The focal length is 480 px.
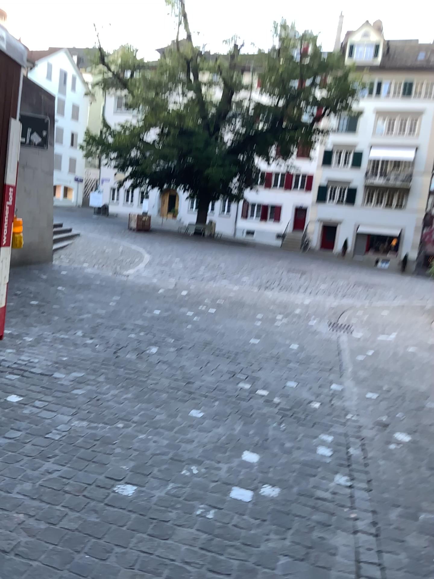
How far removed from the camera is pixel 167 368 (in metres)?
4.15

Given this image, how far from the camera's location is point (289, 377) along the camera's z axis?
4457mm

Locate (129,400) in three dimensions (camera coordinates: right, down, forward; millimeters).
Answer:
(-614, 823, 3387)

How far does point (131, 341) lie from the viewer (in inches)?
184

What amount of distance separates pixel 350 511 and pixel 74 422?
164cm

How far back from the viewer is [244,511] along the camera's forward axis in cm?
228

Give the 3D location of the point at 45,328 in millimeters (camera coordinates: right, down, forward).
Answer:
(-1703, 446, 4801)

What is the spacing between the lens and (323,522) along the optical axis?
2293 mm

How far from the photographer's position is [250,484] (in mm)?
2535

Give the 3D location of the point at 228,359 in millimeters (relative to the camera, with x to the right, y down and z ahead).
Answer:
(117, 741, 4672)

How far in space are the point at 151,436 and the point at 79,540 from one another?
39.5 inches

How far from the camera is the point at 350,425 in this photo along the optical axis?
355cm

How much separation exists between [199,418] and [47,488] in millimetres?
1226

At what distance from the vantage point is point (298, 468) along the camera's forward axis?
110 inches

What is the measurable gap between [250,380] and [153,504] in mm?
2097

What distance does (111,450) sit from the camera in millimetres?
2652

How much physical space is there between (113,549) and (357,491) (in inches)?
55.4
